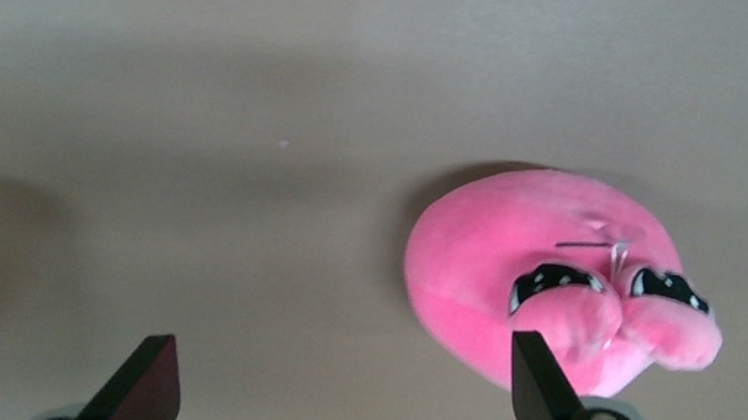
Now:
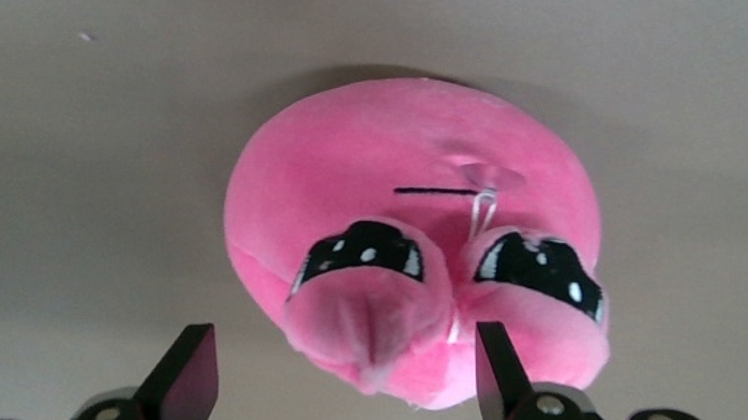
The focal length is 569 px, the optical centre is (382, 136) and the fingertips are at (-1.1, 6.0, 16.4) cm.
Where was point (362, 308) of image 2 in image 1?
[576, 309]
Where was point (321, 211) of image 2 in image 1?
[506, 261]
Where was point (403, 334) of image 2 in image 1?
[602, 325]
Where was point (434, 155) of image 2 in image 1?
[576, 221]
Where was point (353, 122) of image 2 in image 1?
[516, 200]
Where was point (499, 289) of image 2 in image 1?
[649, 300]
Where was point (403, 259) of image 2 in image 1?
[589, 282]
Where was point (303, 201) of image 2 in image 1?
[493, 254]
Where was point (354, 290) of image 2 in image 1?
[563, 300]
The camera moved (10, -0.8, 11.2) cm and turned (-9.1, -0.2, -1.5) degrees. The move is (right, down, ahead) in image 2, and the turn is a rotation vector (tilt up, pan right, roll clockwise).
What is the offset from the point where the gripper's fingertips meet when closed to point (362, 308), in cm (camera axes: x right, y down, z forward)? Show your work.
In image 1: (576, 309)
Lens distortion: small
Corrected for the turn = (576, 309) rotated by (9.1, 0.2, 1.5) degrees = (568, 219)
Shift in x = 568 − 362 = 206 px
Pixels from centre = 568 − 382 = 186 px
Depth = (focal length × move right − pixels from centre × move ahead) ÷ shift = (569 × 10 − 186 × 11.2) ÷ 206 = (5690 − 2083.2) ÷ 206 = 3606.8 ÷ 206 = 17.5 cm
Right of the camera = (x − centre x) × depth ÷ focal length = (362 − 382) × 17.5 ÷ 569 = -0.6 cm
Down from the camera = (y − centre y) × depth ÷ focal length = (308 − 136) × 17.5 ÷ 569 = 5.3 cm
Offset = (right, down, depth) − fingertips = (-0.6, 5.3, 17.5) − (-1.1, 6.0, 16.4) = (0.5, -0.7, 1.1) cm
Would closing now pinch that exact spot? maybe
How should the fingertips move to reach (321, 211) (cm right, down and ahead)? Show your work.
In image 1: (506, 261)
Lens distortion: small
Corrected for the turn = (506, 261) rotated by (9.1, 0.2, 1.5) degrees = (503, 172)
Shift in x = 503 − 321 = 182 px
Pixels from centre = 503 − 382 = 121 px
Depth = (focal length × move right − pixels from centre × move ahead) ÷ shift = (569 × 10 − 121 × 11.2) ÷ 182 = (5690 − 1355.2) ÷ 182 = 4334.8 ÷ 182 = 23.8 cm
Right of the camera = (x − centre x) × depth ÷ focal length = (321 − 382) × 23.8 ÷ 569 = -2.6 cm
Down from the camera = (y − centre y) × depth ÷ focal length = (211 − 136) × 23.8 ÷ 569 = 3.1 cm
Offset = (right, down, depth) − fingertips = (-2.6, 3.1, 23.8) − (-1.1, 6.0, 16.4) = (-1.5, -2.9, 7.4) cm
Would closing now pinch that exact spot? no
